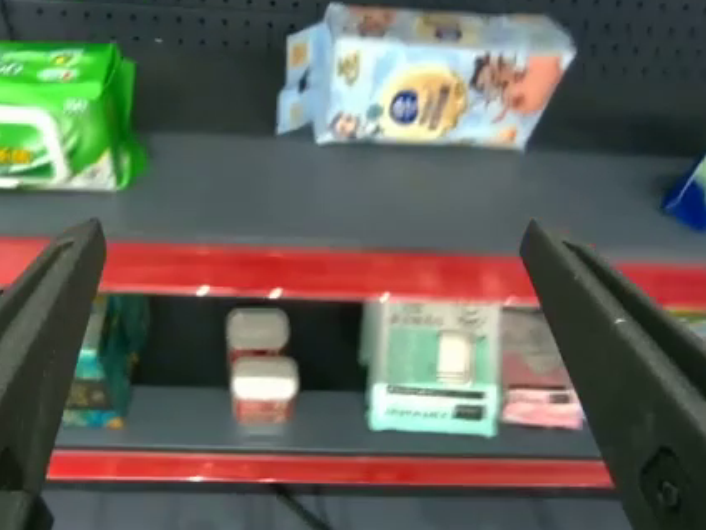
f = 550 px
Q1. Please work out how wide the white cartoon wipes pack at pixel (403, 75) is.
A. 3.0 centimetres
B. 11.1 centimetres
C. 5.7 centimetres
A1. B

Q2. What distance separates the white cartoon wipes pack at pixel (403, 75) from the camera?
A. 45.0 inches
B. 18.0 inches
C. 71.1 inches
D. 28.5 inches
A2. B

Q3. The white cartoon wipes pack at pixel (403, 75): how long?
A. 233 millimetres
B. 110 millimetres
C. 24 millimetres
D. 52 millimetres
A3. A

